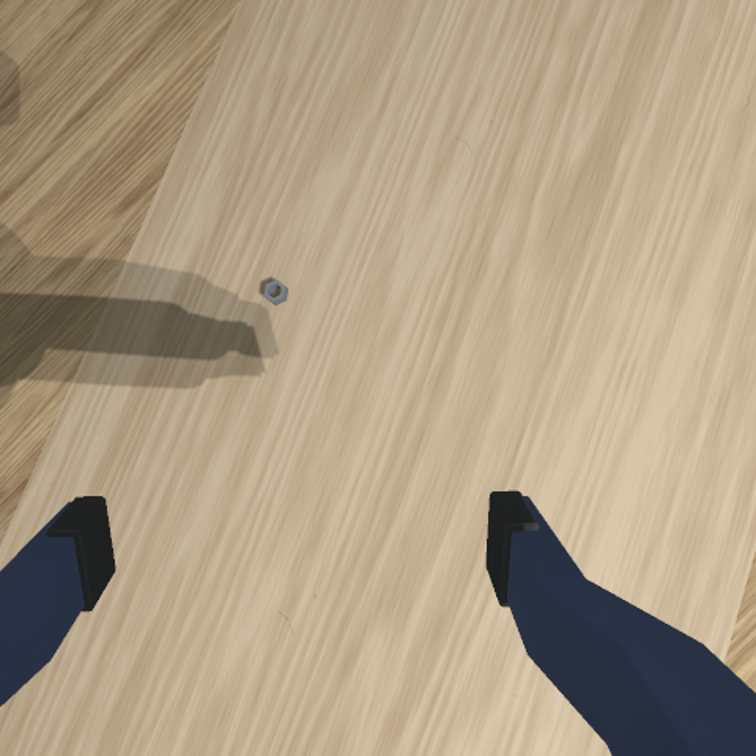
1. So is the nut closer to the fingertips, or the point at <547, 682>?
The point at <547, 682>.
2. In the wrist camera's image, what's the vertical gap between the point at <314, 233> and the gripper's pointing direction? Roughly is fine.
Up 50 mm.
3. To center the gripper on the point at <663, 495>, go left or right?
Right.
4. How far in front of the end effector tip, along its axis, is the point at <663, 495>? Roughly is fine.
About 93 mm.
